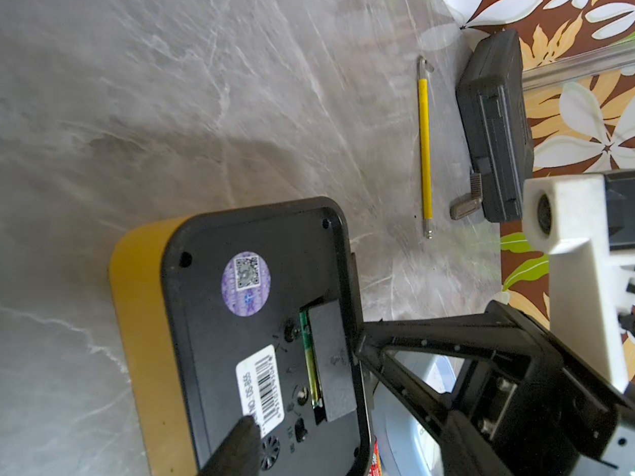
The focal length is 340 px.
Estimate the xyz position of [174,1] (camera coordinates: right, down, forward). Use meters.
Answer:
(-0.062, -0.097, 0.158)

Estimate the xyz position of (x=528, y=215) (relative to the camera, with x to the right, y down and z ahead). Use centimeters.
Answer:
(10.5, -1.0, 15.9)

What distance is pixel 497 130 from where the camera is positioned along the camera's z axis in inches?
17.97

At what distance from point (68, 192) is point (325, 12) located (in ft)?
0.652

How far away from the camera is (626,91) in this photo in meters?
0.585

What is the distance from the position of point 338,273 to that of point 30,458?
0.129 metres

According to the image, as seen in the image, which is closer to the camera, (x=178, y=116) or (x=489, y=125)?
(x=178, y=116)

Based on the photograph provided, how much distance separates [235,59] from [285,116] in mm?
39

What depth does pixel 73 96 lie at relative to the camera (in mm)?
129

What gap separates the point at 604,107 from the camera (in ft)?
1.983

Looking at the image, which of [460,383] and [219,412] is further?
[460,383]

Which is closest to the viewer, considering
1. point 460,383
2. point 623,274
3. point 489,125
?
point 623,274

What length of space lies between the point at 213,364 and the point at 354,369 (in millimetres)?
86

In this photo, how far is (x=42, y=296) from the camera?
120 mm

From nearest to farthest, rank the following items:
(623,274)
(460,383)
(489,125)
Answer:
(623,274) → (460,383) → (489,125)

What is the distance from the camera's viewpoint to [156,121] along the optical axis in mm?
150

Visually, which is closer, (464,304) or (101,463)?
(101,463)

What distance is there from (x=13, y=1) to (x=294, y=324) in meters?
0.141

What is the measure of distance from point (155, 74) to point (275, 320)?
0.356 feet

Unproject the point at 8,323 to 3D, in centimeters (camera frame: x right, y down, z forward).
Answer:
(-9.3, 2.4, 11.4)

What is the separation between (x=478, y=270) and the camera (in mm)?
522

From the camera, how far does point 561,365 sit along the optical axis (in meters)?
0.136

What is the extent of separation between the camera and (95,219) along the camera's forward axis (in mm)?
132
